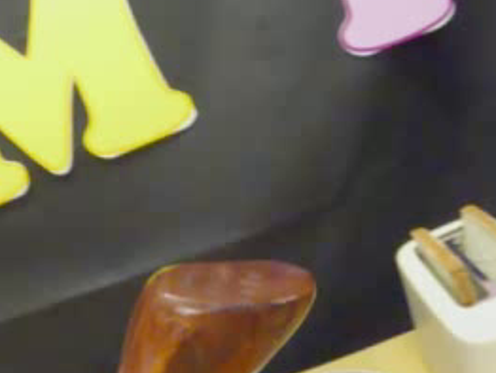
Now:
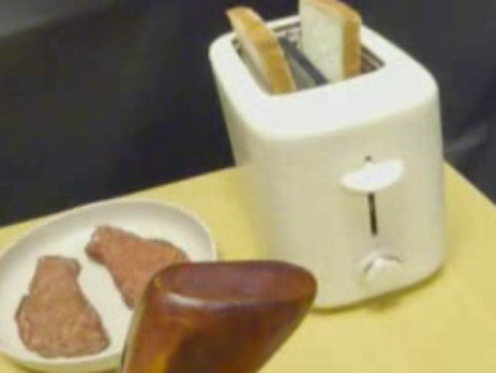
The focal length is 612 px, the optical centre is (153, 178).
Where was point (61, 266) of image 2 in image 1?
out of view
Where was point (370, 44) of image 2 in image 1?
out of view
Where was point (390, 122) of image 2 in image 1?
out of view
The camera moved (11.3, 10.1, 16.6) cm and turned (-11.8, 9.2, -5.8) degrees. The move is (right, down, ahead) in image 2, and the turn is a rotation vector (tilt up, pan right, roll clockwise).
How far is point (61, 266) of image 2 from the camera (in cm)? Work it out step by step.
Match in image 1: out of view, so can't triangulate
Estimated depth ≈ 51.0 cm
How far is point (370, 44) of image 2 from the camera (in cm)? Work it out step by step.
Match in image 1: out of view, so can't triangulate
Estimated depth ≈ 38.0 cm
